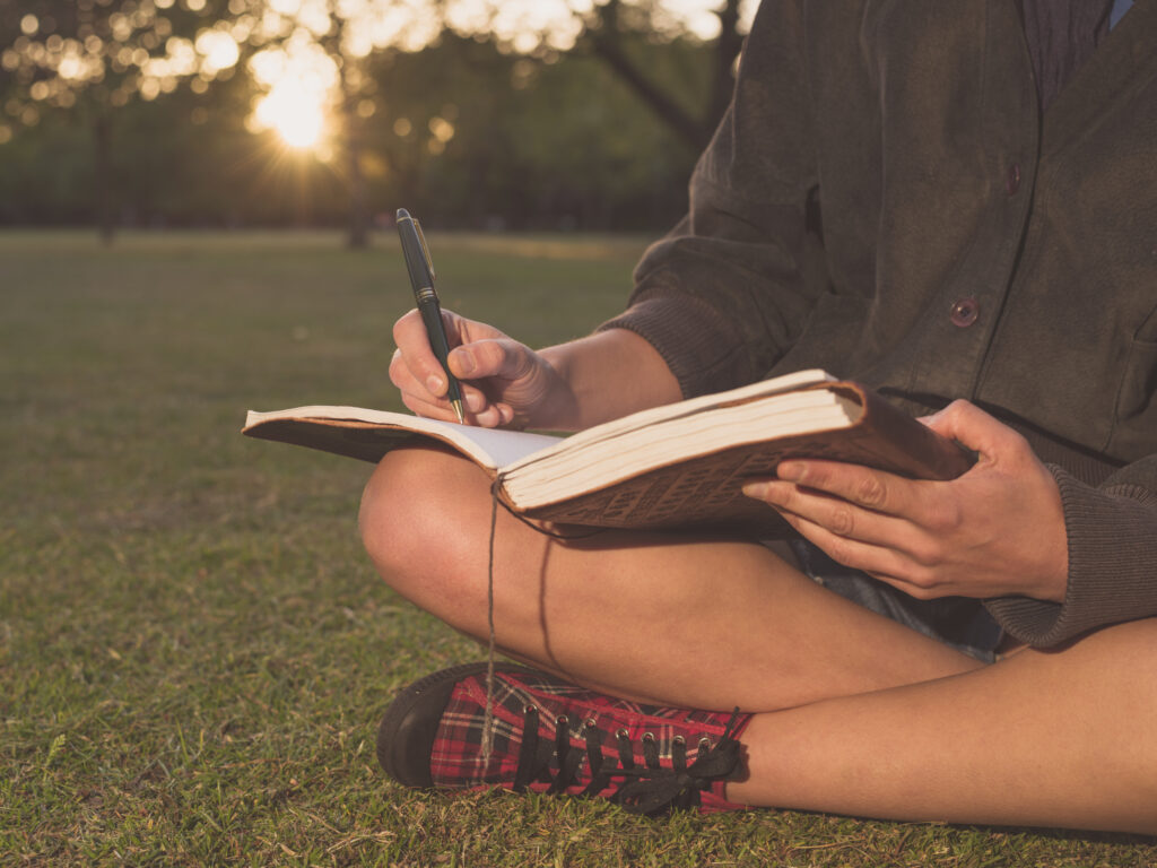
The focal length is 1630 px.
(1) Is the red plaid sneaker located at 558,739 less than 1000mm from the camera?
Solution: yep
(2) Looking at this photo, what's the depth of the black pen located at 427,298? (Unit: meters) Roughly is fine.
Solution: It's 0.78m away.
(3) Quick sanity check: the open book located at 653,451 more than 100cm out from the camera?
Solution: nope
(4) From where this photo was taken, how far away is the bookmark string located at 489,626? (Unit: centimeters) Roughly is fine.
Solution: Close to 74cm.
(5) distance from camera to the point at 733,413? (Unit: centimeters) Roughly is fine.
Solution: The camera is 59cm from the point at 733,413.
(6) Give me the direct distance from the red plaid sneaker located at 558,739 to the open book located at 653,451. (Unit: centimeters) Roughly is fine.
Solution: About 21cm, straight-line.
